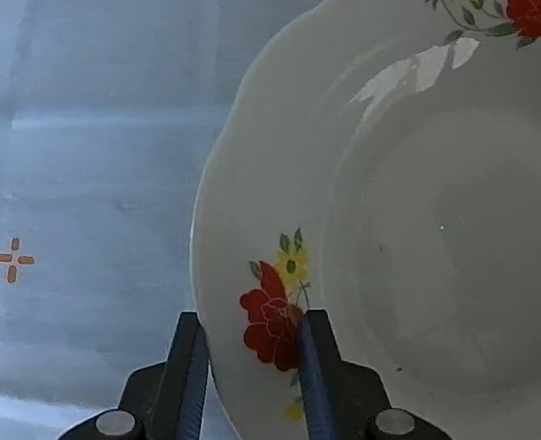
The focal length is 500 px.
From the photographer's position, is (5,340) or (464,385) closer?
(464,385)

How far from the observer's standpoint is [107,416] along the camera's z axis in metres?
0.077

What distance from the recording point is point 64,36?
9.63 inches

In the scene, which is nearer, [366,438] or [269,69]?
[366,438]

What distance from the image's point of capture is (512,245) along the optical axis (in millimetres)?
149

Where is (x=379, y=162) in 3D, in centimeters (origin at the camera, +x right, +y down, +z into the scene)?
(3.2, -1.7, 14.4)

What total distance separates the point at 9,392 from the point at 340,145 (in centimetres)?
18.2

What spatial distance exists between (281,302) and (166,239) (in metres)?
0.104

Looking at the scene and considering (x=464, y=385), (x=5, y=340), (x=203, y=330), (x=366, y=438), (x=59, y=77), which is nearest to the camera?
(x=366, y=438)

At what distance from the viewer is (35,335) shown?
0.205 m

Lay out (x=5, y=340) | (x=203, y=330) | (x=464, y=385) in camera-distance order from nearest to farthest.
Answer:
(x=203, y=330), (x=464, y=385), (x=5, y=340)

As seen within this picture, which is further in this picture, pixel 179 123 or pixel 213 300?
pixel 179 123

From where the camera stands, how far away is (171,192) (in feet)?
0.733

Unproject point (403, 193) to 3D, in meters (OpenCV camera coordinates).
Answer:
(0.040, -0.008, 0.146)

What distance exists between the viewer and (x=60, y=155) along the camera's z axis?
0.745ft

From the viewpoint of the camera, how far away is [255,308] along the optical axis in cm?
12.2

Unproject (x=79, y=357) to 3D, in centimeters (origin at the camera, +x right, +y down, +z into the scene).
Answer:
(-8.3, 6.1, 20.4)

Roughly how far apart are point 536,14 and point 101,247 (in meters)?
0.195

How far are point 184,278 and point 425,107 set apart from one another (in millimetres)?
124

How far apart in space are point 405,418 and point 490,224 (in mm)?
89

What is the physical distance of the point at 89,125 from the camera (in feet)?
0.758

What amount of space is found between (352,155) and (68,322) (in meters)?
0.146

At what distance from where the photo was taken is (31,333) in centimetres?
20.6
